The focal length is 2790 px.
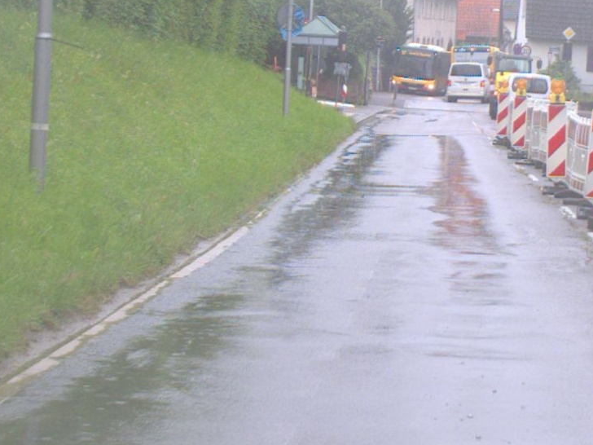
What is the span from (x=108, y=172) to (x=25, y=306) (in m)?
8.83

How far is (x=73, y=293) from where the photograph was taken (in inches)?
662

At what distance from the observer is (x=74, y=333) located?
643 inches

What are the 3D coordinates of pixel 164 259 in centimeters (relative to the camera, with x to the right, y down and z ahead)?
(-99, 28, 2086)

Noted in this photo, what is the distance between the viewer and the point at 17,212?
60.3 ft

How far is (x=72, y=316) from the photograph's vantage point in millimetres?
16577

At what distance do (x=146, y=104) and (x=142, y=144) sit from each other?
12.2 ft

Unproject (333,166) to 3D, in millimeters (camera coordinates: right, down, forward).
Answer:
(607, -908, 45984)

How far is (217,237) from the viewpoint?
24810mm

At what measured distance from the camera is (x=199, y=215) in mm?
24722

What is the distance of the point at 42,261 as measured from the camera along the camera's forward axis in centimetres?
1744

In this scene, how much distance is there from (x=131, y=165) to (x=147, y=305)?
7.09m

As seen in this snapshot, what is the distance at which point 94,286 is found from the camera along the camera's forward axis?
1751 cm

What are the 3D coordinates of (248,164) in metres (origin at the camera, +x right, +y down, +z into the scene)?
(-0.60, -0.72, 34.77)

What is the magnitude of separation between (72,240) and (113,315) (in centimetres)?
166

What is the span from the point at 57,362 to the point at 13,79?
430 inches

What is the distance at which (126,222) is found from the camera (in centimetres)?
2178
